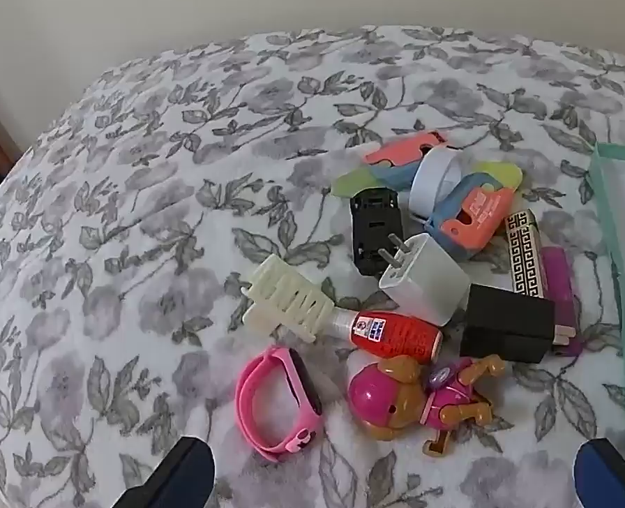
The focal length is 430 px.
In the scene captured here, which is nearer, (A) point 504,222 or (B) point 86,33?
(A) point 504,222

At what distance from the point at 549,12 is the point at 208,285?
548 mm

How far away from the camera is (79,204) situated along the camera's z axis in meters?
0.474

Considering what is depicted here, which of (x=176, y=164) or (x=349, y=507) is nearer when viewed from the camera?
(x=349, y=507)

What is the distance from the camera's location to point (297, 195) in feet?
1.207

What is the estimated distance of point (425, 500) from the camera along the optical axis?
199 millimetres

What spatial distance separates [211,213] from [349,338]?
0.188m

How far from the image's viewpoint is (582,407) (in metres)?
0.204

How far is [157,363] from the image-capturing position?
0.300 metres

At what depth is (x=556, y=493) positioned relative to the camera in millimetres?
179

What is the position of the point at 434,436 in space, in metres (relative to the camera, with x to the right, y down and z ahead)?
(0.068, 0.103, 0.220)

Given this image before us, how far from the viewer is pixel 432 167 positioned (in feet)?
0.948

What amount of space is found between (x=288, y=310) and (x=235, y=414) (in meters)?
0.077

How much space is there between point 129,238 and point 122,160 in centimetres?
16.2

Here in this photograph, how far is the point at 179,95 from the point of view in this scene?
0.572 metres

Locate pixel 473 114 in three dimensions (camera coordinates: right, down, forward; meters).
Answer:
(0.151, -0.141, 0.385)

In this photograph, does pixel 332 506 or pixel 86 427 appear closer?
pixel 332 506

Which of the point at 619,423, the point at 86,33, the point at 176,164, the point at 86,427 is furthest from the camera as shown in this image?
the point at 86,33

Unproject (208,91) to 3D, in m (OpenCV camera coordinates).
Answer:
(-0.149, -0.225, 0.552)

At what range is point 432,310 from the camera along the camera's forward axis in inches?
9.67

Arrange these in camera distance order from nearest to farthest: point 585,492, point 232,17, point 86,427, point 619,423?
point 585,492 → point 619,423 → point 86,427 → point 232,17

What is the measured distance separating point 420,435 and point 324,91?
385 millimetres

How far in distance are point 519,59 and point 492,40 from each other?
2.40 inches
